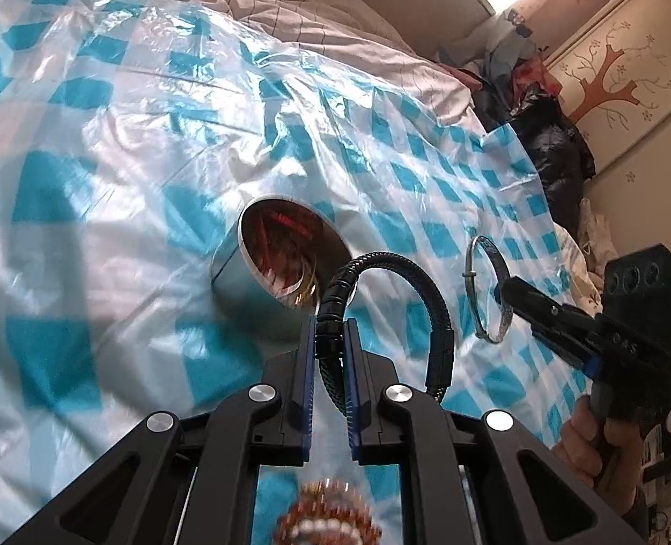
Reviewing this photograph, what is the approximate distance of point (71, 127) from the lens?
0.162 m

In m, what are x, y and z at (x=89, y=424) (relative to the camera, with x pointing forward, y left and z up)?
(0.126, 0.128, -0.084)

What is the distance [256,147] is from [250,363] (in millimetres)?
215

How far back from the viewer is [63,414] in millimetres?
119

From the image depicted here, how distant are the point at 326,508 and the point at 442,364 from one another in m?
0.131

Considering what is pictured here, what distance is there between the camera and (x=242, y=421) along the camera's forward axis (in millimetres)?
69

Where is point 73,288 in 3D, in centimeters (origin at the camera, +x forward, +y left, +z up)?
(13.8, 14.1, -1.2)

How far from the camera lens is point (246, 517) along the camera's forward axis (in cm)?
5.0

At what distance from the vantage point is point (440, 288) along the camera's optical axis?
377 mm

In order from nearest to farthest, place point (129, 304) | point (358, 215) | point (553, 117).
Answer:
point (129, 304) < point (358, 215) < point (553, 117)

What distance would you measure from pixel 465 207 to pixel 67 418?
602 millimetres

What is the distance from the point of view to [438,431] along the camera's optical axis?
0.068m

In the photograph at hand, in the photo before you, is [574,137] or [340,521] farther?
[574,137]

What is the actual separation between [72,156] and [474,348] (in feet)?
1.455

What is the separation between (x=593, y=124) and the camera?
3.823 feet

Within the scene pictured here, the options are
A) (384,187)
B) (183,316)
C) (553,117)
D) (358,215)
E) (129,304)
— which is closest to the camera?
(129,304)

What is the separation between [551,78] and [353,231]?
1355mm

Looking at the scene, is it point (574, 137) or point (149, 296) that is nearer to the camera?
point (149, 296)

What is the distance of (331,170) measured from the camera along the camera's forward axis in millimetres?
348

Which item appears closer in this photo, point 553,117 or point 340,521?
point 340,521

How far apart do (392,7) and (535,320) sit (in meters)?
1.170

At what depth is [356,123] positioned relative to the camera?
46.1 centimetres

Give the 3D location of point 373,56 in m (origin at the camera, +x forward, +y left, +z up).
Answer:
(0.624, -0.089, 0.481)
